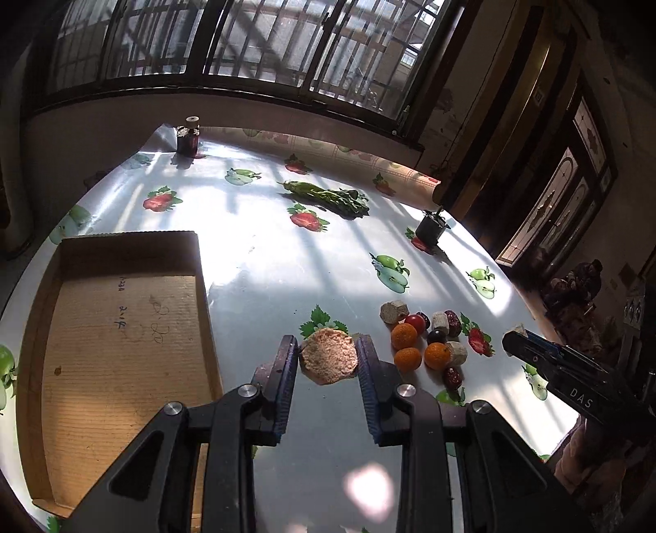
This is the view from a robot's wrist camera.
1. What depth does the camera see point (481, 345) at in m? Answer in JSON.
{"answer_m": 0.352}
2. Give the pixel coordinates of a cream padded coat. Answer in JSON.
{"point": null}
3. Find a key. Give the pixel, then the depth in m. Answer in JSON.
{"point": null, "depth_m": null}
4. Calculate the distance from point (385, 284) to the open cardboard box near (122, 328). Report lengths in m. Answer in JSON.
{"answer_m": 0.353}
